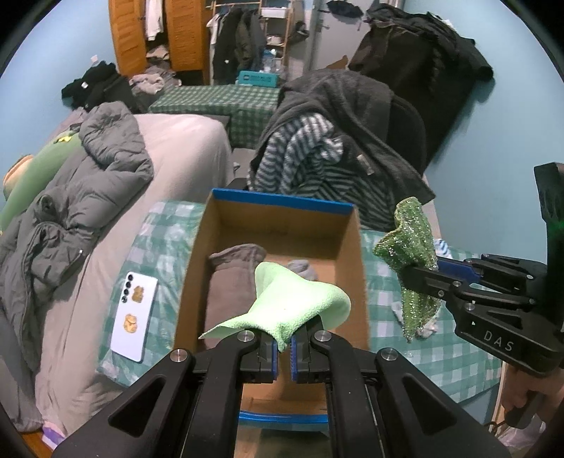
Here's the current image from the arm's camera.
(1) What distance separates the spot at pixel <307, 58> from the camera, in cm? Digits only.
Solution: 183.0
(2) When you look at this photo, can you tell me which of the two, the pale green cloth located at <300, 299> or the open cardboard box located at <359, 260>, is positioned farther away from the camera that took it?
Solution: open cardboard box
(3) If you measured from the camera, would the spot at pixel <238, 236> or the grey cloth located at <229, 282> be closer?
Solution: grey cloth located at <229, 282>
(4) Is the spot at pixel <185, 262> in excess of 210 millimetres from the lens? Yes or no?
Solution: yes
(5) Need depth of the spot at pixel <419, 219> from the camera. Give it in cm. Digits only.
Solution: 14.3
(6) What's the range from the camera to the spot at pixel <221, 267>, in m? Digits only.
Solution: 0.313
